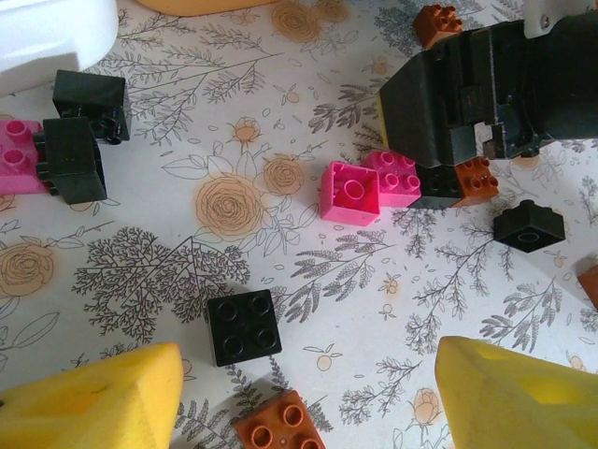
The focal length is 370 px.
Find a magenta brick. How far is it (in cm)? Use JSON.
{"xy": [20, 180], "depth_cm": 17.1}
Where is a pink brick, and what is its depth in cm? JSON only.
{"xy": [399, 181], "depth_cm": 23.7}
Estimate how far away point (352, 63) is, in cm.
29.3
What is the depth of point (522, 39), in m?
0.168
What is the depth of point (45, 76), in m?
0.197
